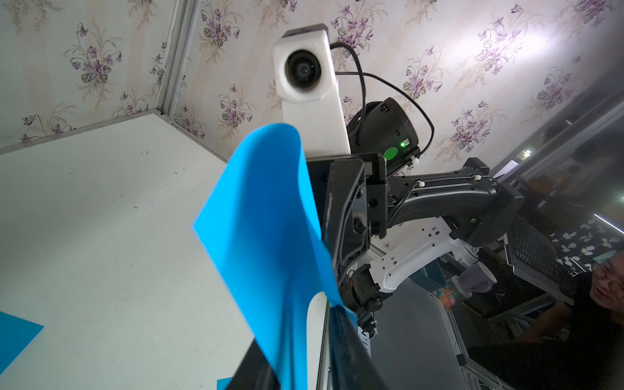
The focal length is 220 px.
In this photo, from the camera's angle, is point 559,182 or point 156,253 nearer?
point 156,253

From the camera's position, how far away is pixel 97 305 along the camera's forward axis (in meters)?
0.332

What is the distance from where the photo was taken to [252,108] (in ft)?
2.430

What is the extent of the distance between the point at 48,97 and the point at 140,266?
0.391 meters

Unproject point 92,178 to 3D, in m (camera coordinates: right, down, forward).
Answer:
(-0.448, -0.027, 0.453)

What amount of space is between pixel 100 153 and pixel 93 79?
171 mm

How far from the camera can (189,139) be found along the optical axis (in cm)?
70.1

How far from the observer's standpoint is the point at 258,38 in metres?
0.646

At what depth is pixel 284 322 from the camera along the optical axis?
0.074m

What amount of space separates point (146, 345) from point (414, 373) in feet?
2.078

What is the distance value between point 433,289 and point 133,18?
4.110 ft

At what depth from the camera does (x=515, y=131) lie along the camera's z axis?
2.195ft

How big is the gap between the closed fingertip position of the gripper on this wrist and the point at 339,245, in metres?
0.040

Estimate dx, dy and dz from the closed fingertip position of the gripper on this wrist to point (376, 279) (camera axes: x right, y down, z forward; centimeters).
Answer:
(16.3, 14.5, 42.4)

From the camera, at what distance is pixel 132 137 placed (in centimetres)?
57.9

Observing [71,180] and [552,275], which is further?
[552,275]

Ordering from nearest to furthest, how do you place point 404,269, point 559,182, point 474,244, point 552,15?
point 474,244, point 404,269, point 552,15, point 559,182

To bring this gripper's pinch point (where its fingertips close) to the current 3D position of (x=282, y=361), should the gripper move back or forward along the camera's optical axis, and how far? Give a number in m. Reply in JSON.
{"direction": "back", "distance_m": 0.029}

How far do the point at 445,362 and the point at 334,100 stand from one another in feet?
2.846

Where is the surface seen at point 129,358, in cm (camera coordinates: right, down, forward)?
(-25.8, 22.4, 31.4)

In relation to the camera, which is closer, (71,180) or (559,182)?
(71,180)

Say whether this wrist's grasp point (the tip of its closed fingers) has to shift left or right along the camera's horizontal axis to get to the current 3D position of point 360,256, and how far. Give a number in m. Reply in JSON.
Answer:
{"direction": "right", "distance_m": 0.039}

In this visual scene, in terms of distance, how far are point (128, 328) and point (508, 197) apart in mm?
621

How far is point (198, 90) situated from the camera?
2.420ft

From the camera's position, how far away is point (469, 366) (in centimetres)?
70.4

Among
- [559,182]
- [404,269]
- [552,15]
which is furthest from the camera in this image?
[559,182]

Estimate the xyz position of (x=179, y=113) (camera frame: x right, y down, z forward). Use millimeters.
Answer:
(-463, -263, 785)
